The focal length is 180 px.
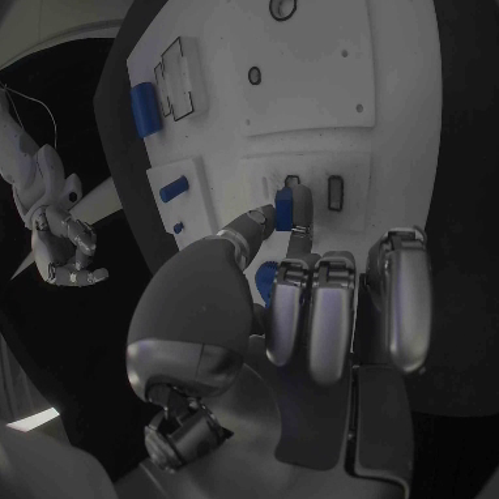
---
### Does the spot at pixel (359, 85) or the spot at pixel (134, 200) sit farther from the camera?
the spot at pixel (134, 200)

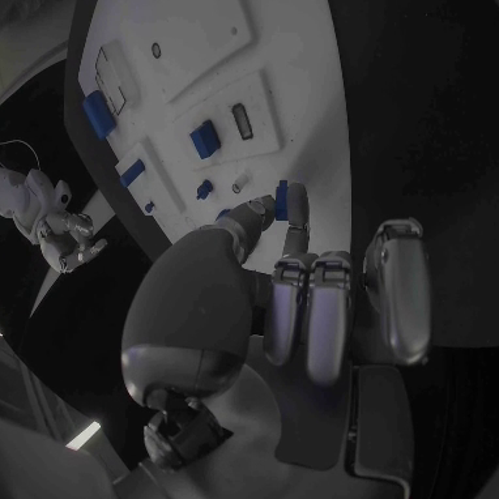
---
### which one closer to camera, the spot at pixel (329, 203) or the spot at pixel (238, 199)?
the spot at pixel (329, 203)

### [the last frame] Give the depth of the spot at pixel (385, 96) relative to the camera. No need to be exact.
about 0.07 m

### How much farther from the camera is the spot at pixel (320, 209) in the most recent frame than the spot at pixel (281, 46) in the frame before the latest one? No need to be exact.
0.06 m

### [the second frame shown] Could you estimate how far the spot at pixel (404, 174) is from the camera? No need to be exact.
about 0.10 m

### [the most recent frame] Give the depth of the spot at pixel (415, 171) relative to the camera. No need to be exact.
about 0.09 m

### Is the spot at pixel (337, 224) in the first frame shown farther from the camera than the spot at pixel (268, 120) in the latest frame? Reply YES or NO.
YES

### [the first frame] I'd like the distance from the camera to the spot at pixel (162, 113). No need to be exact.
about 0.21 m

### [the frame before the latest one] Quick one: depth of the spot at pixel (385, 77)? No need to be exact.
about 0.07 m

